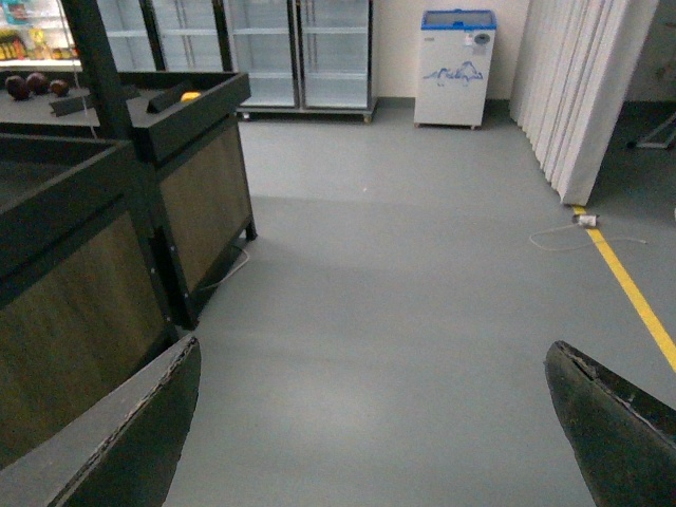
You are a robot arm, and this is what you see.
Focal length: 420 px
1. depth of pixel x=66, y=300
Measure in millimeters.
874 millimeters
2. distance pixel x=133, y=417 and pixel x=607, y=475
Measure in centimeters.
8.9 centimeters
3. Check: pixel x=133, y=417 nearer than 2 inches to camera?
no
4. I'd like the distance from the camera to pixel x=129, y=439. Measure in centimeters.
7.1 centimeters
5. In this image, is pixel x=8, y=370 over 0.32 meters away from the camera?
yes
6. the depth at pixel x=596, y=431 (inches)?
3.3 inches
